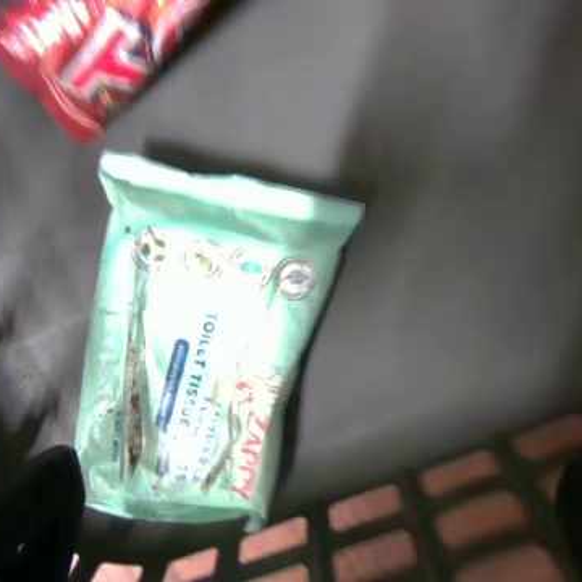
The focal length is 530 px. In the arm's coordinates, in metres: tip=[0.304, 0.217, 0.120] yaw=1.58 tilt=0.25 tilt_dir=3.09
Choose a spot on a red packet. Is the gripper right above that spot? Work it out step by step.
Red packet: at (96, 47)
Spot straight below the gripper: (310, 334)
Error right in the image ~ -0.066 m
Error up in the image ~ 0.093 m
Image right, in the arm's axes = (cos(yaw), sin(yaw)) = (cos(1.58), sin(1.58)) = (-0.009, 1.000)
Image up, in the arm's axes = (-sin(yaw), cos(yaw)) = (-1.000, -0.009)
Move = error right * image right + error up * image up = -0.066 * (-0.009, 1.000) + 0.093 * (-1.000, -0.009) = (-0.092, -0.067) m
Goal = tip + move = (0.304, 0.217) + (-0.092, -0.067) = (0.212, 0.150) m
Length of the move = sqrt((-0.092)**2 + (-0.067)**2) = 0.114 m
Lined up (within 0.02 m)? 0.114 >= 0.02, so no
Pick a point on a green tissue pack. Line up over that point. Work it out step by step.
Green tissue pack: at (207, 350)
Spot straight below the gripper: (310, 334)
Error right in the image ~ -0.034 m
Error up in the image ~ -0.004 m
Image right, in the arm's axes = (cos(yaw), sin(yaw)) = (cos(1.58), sin(1.58)) = (-0.009, 1.000)
Image up, in the arm's axes = (-sin(yaw), cos(yaw)) = (-1.000, -0.009)
Move = error right * image right + error up * image up = -0.034 * (-0.009, 1.000) + (-0.004) * (-1.000, -0.009) = (0.004, -0.034) m
Goal = tip + move = (0.304, 0.217) + (0.004, -0.034) = (0.308, 0.183) m
Length of the move = sqrt(0.004**2 + (-0.034)**2) = 0.034 m
Lined up before moving (within 0.02 m)? 0.034 >= 0.02, so no
